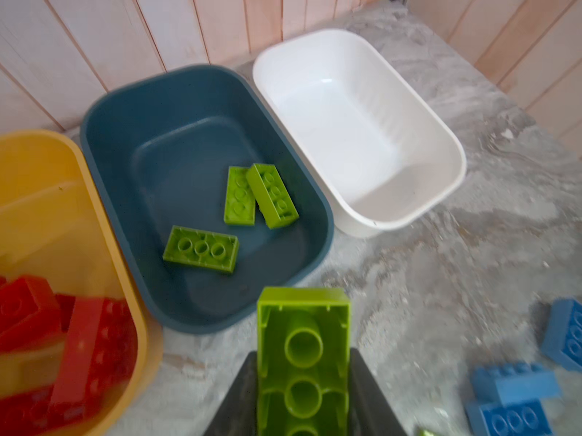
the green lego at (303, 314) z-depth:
7.9 centimeters
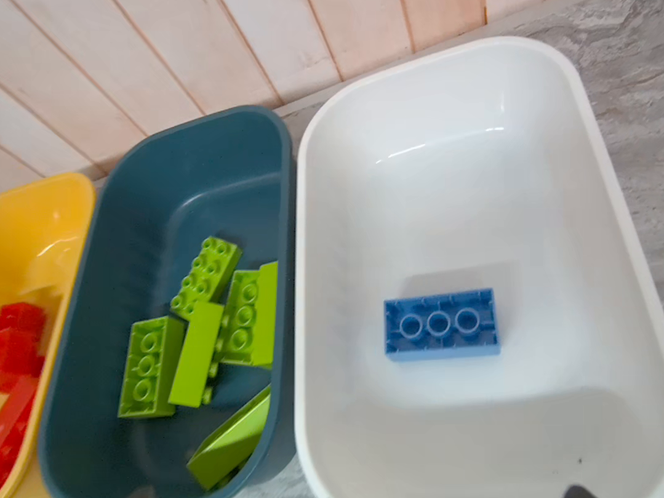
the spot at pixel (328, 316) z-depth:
24.2 centimeters
